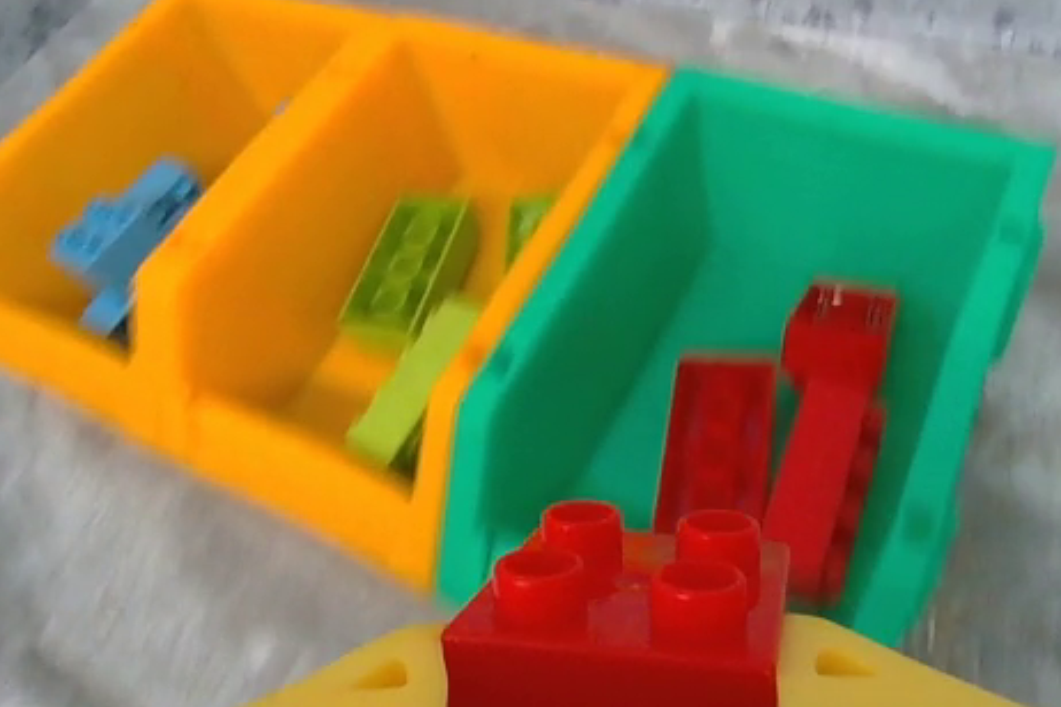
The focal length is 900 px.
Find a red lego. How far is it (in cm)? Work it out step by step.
Pixel: (609, 666)
Edge pixels: (448, 693), (775, 693)
Span in pixels = 775 - 448 = 327 px
Actual span ≈ 2.7 cm
Depth = focal length * actual span / span in pixels = 900 * 2.7 / 327 = 7.4 cm
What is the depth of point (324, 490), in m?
0.28
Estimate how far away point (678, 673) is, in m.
0.07
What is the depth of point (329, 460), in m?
0.28
